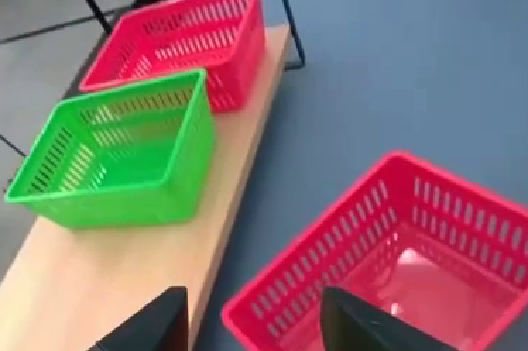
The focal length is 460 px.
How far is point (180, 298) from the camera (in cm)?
9.9
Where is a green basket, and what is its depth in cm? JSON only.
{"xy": [112, 172], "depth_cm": 41.8}
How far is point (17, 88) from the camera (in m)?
3.136
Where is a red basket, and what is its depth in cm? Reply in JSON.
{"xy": [446, 255], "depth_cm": 29.3}
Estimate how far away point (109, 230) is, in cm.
37.1
